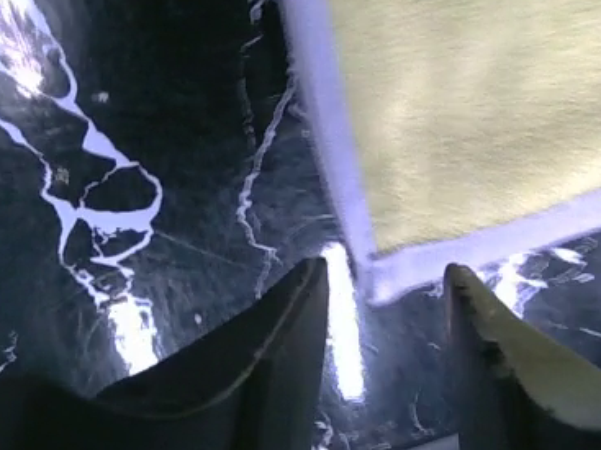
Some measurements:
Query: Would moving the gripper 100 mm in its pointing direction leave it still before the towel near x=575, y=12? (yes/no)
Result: No
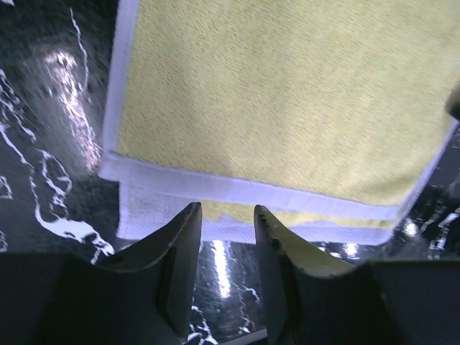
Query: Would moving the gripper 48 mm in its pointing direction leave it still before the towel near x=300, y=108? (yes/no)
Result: Yes
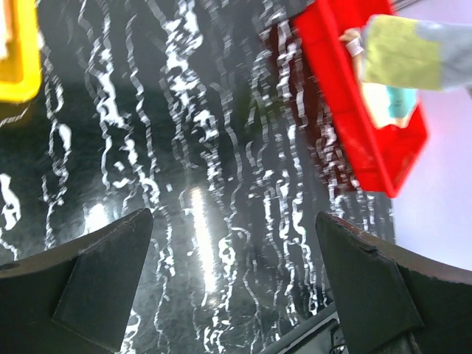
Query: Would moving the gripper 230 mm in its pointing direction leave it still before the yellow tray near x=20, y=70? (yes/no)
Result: No
